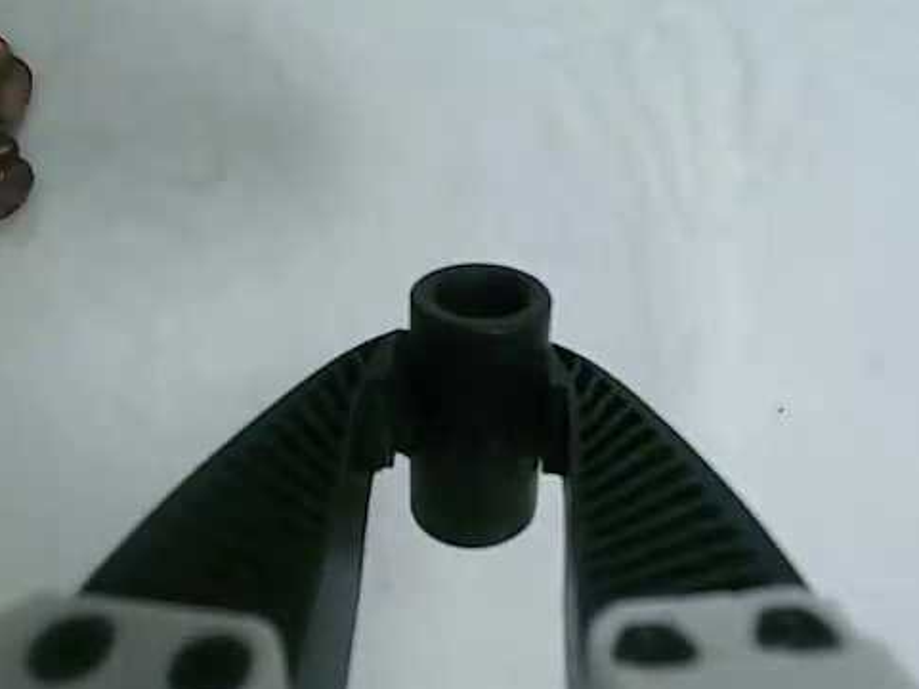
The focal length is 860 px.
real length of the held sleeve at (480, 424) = 4.3 cm
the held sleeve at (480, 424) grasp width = 2.0 cm
